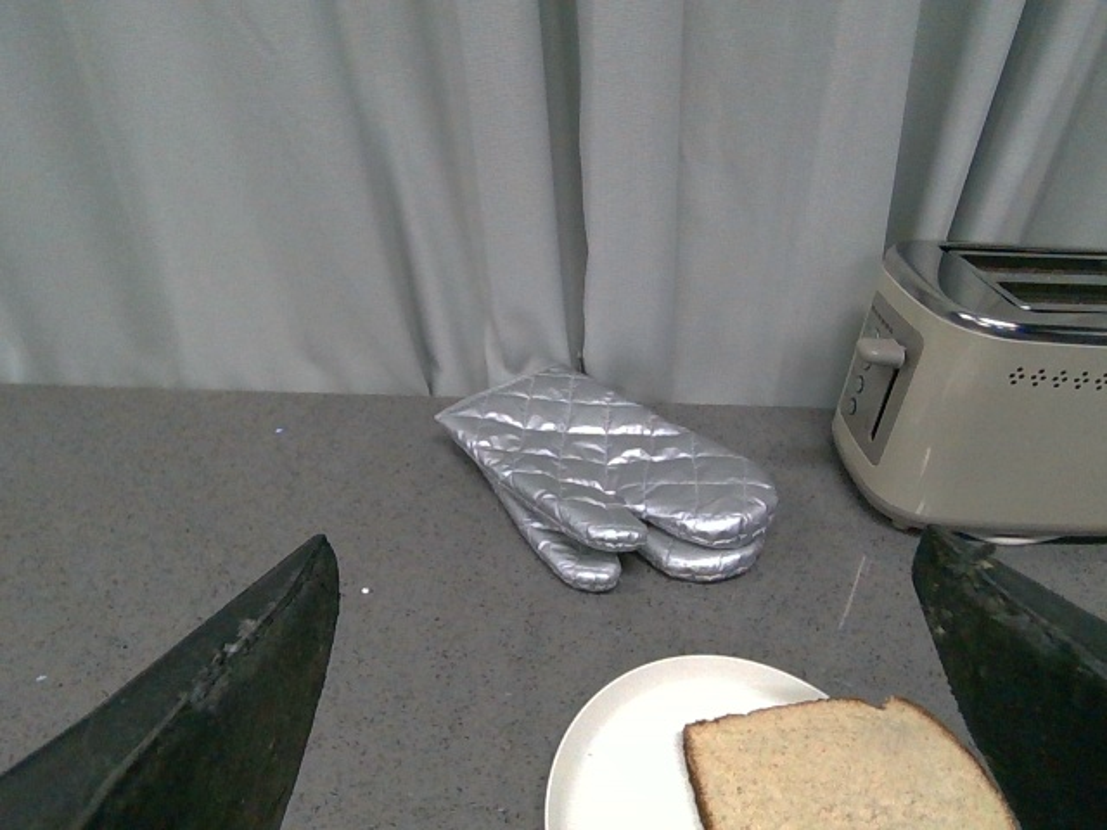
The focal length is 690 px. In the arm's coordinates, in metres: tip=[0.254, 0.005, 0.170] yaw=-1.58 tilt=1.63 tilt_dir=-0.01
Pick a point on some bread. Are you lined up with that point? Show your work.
Bread: pixel (824, 765)
Going straight down, the gripper lands: below the picture
Offset right in the picture ~ 0.140 m
Offset up in the picture ~ 0.157 m
Picture right, in the arm's axes = (cos(yaw), sin(yaw)) = (cos(-1.58), sin(-1.58)) = (-0.009, -1.000)
Picture up, in the arm's axes = (-sin(yaw), cos(yaw)) = (1.000, -0.009)
Move = offset right * picture right + offset up * picture up = 0.140 * (-0.009, -1.000) + 0.157 * (1.000, -0.009) = (0.156, -0.141) m
New position = tip + move = (0.254, 0.005) + (0.156, -0.141) = (0.410, -0.136) m
Length of the move = sqrt(0.156**2 + (-0.141)**2) = 0.210 m
Lined up (within 0.02 m)? 0.210 >= 0.02, so no
